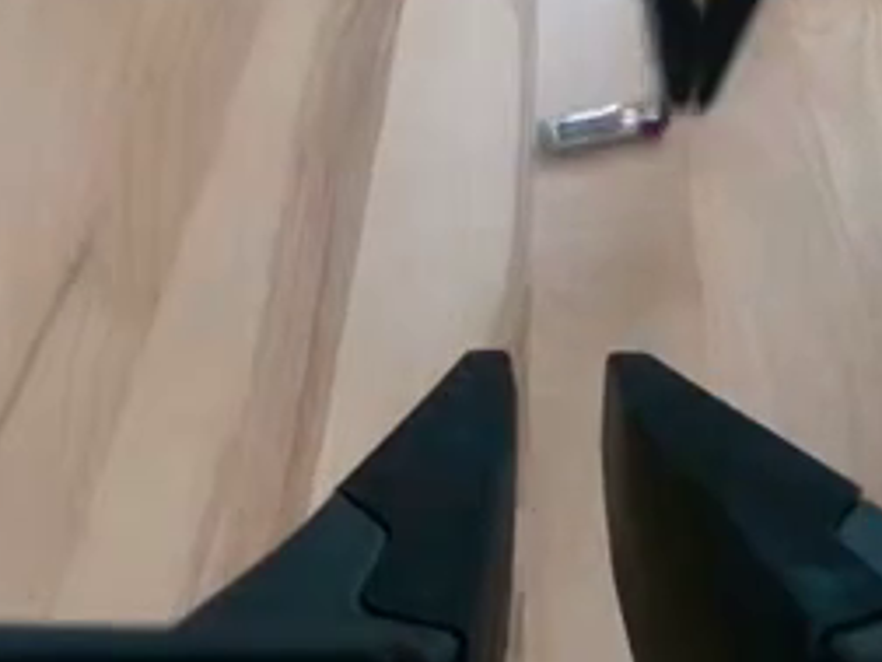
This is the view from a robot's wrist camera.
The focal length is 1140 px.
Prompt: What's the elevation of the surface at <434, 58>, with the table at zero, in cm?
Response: 0.0 centimetres

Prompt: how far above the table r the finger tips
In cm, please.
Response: 13.2 centimetres

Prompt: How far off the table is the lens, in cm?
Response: 21.8 centimetres

